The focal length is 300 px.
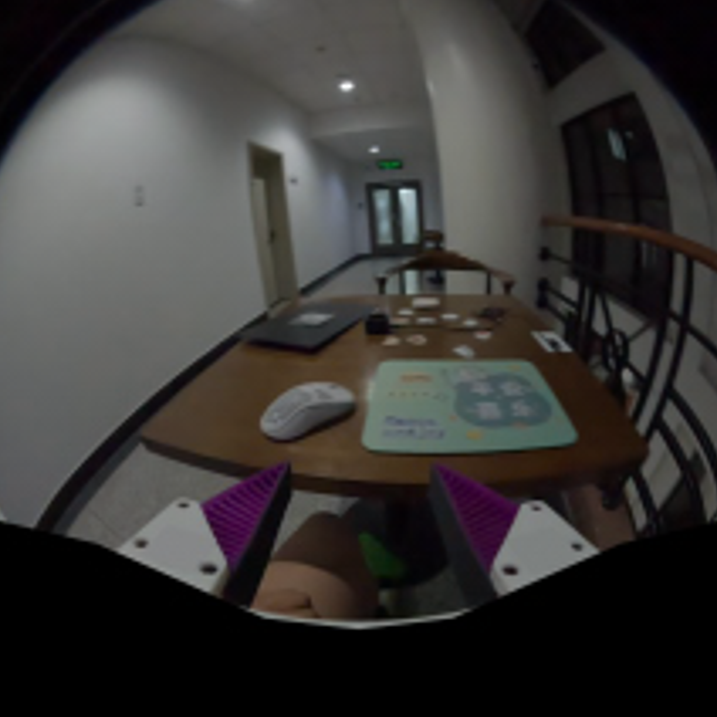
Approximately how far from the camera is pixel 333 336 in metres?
0.595

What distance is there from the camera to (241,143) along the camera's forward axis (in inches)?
90.71

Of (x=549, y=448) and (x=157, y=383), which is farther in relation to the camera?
(x=157, y=383)

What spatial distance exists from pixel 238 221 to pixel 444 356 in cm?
281.1

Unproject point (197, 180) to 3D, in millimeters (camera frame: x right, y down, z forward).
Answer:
(-1335, -1480, 1849)

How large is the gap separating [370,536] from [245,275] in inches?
105.70

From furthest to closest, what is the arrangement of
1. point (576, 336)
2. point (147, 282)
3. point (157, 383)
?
point (157, 383) > point (147, 282) > point (576, 336)

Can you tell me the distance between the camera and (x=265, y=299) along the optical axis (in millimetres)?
3298

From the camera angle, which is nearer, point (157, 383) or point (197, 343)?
point (157, 383)

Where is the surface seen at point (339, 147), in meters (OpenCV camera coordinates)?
(-0.376, -4.262, 4.838)

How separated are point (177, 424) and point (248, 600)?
36.4cm

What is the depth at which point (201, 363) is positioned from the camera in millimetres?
2203

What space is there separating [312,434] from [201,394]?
0.230m

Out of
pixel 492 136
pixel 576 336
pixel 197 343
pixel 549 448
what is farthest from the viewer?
pixel 197 343

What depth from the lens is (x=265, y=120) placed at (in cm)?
259.3

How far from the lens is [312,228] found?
4520mm

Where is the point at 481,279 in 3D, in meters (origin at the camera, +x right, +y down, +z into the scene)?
(0.795, -0.514, 1.748)

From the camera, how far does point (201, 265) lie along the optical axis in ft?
6.937

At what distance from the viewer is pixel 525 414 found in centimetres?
31.4

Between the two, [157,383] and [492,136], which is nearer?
[492,136]

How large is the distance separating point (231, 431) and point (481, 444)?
0.973 feet

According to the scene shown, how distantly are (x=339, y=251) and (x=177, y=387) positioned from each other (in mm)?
4904

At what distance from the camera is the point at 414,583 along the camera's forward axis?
69.3cm
